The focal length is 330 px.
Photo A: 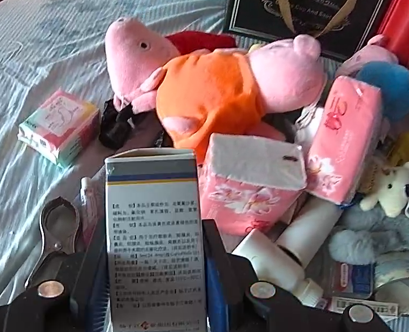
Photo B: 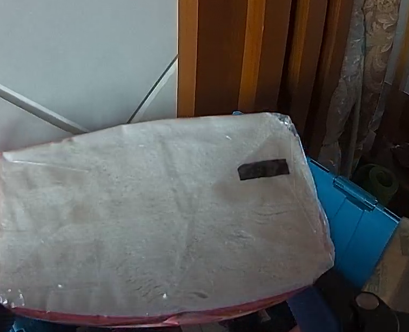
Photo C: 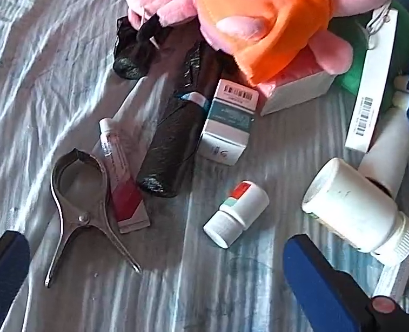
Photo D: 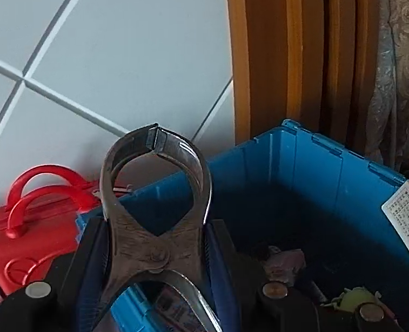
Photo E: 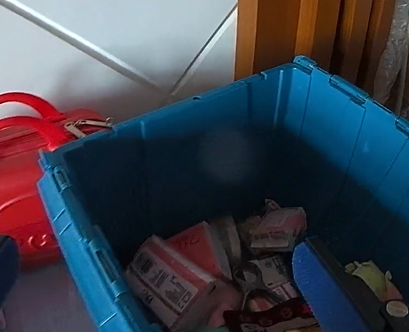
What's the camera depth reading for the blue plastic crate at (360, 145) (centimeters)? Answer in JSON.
{"value_cm": 44.8}
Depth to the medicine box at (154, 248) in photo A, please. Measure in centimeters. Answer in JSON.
{"value_cm": 10.0}
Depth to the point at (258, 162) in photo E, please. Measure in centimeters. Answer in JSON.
{"value_cm": 56.2}
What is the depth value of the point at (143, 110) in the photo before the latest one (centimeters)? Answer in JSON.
{"value_cm": 71.0}
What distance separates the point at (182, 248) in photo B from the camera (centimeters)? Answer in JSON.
{"value_cm": 8.3}
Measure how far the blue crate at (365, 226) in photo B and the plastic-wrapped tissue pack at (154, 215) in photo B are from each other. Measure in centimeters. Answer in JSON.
{"value_cm": 38.0}
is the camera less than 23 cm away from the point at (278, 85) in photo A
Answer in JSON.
{"value": false}
